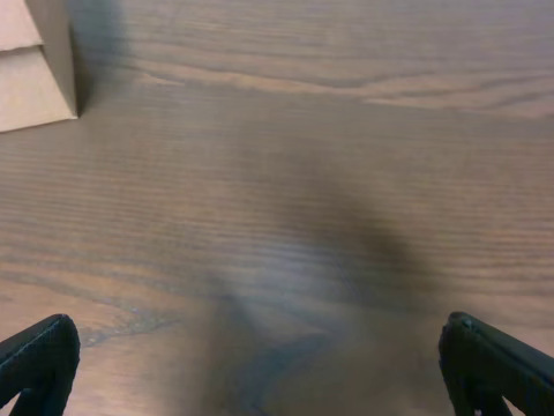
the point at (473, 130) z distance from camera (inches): 11.3
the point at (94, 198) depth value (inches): 8.9
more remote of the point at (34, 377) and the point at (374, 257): point at (374, 257)
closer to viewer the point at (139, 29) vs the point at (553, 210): point at (553, 210)
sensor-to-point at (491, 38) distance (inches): 14.0
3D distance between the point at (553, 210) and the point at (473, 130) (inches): 3.0
